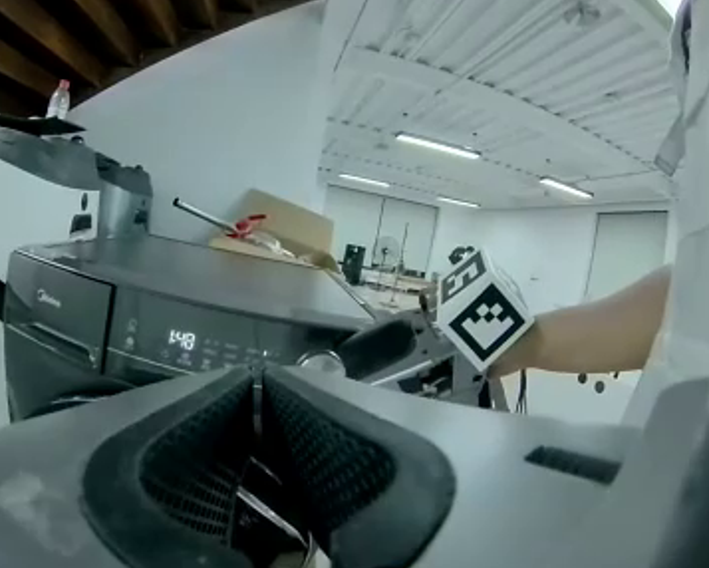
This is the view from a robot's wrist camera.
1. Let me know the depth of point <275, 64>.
Looks like 148.4 centimeters.
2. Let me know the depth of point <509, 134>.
Looks like 326.4 centimeters.
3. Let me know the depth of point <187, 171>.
Looks like 148.2 centimeters.
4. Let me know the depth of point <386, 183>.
Looks like 577.4 centimeters.
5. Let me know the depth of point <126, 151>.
Looks like 130.4 centimeters.
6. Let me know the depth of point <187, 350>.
Looks like 33.7 centimeters.
